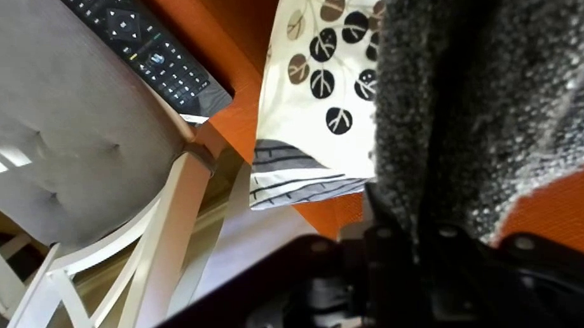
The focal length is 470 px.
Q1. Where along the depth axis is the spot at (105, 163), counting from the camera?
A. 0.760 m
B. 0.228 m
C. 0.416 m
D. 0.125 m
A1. A

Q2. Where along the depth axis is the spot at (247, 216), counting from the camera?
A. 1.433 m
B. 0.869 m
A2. B

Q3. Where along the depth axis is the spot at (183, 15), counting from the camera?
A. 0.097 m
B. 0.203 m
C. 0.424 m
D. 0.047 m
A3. C

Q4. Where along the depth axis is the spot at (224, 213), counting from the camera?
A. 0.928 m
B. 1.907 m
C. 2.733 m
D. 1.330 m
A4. A

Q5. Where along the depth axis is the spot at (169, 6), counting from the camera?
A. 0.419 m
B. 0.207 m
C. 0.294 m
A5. A

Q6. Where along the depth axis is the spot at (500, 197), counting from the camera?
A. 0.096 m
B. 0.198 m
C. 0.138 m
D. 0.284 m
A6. C

